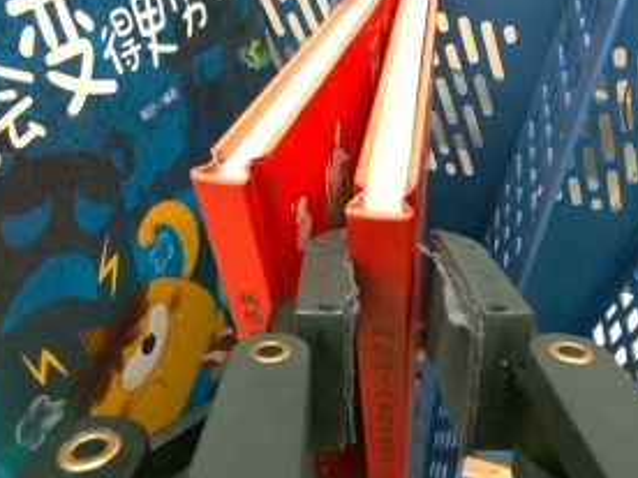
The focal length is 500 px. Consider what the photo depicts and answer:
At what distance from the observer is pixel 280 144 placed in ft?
0.271

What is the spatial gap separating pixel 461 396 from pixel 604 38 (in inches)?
4.81

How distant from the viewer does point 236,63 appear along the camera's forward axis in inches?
9.22

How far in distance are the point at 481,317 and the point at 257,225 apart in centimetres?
3.6

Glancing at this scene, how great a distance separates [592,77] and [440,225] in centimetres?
17.0

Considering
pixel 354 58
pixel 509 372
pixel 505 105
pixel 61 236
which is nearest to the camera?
pixel 509 372

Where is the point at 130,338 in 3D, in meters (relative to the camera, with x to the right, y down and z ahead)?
(-0.070, 0.037, 0.191)

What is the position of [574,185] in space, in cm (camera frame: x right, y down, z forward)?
(13.9, -2.9, 26.5)

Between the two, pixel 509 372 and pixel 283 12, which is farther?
pixel 283 12

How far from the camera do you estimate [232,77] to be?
23.2 cm

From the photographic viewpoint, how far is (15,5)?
0.131 metres

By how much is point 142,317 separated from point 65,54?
97 mm

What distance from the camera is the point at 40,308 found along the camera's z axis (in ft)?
0.496

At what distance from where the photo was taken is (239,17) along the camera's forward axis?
9.05 inches

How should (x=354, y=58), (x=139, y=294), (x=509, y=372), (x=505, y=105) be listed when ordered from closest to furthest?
(x=509, y=372) < (x=354, y=58) < (x=139, y=294) < (x=505, y=105)

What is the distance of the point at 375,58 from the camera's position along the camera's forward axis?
167 millimetres

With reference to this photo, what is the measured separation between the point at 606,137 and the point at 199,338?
0.222 metres

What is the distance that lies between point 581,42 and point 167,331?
0.192 m

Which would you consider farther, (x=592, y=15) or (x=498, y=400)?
(x=592, y=15)

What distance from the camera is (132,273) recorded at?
188mm

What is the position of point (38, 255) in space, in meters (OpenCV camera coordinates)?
(-0.080, 0.005, 0.148)

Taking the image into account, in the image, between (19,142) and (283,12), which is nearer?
(19,142)

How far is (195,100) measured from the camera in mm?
208
